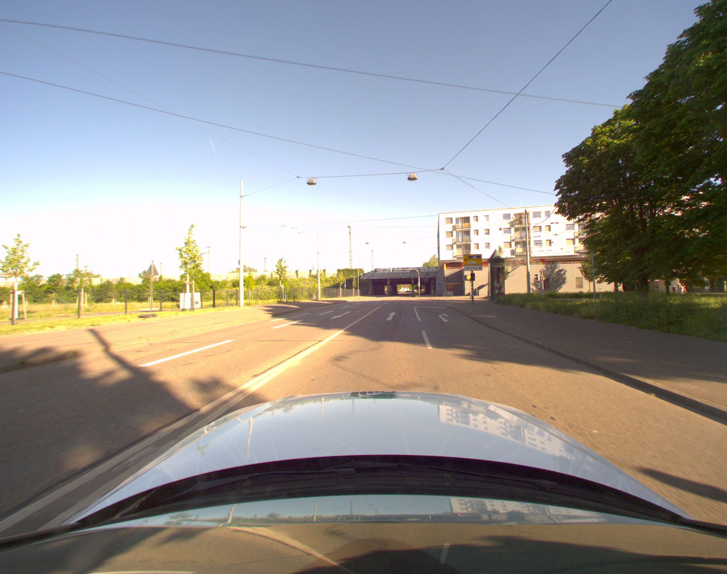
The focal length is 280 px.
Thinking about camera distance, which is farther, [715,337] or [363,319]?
[363,319]

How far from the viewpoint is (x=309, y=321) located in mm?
14304

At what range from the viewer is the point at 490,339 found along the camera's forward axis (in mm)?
8270

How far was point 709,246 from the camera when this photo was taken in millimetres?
15135

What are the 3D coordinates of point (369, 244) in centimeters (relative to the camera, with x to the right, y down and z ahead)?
(90, -620, 4138)

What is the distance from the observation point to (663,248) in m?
15.3

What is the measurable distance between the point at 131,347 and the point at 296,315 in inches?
412

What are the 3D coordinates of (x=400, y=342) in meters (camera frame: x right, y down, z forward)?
(1.05, 1.53, 7.80)

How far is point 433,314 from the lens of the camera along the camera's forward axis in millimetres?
17718

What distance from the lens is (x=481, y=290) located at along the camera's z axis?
178 ft

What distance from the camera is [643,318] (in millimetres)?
9361

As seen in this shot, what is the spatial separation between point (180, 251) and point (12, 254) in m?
12.3

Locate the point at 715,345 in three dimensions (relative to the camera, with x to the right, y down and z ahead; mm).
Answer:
(7928, 1299, 6149)

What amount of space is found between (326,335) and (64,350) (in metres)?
6.79

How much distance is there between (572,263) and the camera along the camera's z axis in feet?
165

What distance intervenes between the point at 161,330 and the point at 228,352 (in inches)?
233

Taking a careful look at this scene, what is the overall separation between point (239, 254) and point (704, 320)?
24.8 meters

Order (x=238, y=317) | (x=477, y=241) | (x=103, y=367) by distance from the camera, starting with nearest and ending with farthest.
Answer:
1. (x=103, y=367)
2. (x=238, y=317)
3. (x=477, y=241)

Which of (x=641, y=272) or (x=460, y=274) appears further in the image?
(x=460, y=274)

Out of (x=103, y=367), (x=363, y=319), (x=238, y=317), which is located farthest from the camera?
(x=238, y=317)

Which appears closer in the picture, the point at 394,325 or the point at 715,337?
the point at 715,337

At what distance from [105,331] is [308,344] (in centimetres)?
844

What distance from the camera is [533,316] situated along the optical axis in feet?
43.8
